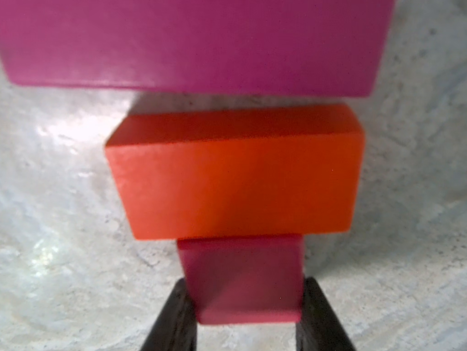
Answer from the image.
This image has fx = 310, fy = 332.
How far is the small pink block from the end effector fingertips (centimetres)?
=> My estimate: 2.6 centimetres.
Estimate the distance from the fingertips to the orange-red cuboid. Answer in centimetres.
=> About 5.2 centimetres straight-line.
